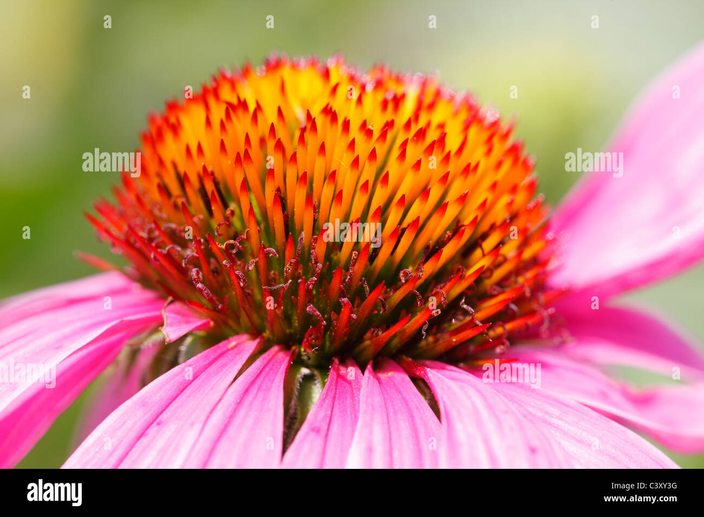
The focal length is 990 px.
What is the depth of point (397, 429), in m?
0.066
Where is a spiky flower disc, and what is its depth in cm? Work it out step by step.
Position in the image: (321, 173)
Edges: (124, 177), (542, 250)
Size in the image = √((542 - 124)² + (250 - 177)²) = 424 px
Physical size ≈ 3.4 cm
Depth = focal length × physical size / size in the image = 990 × 3.4 / 424 = 7.9 cm
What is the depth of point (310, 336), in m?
0.073
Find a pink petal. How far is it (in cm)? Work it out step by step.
Position in the image: (164, 413)
Edges: (69, 468), (258, 341)
Size in the image = √((258 - 69)² + (468 - 341)²) = 228 px
Physical size ≈ 1.5 cm
Depth = focal length × physical size / size in the image = 990 × 1.5 / 228 = 6.5 cm
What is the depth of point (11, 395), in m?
0.069
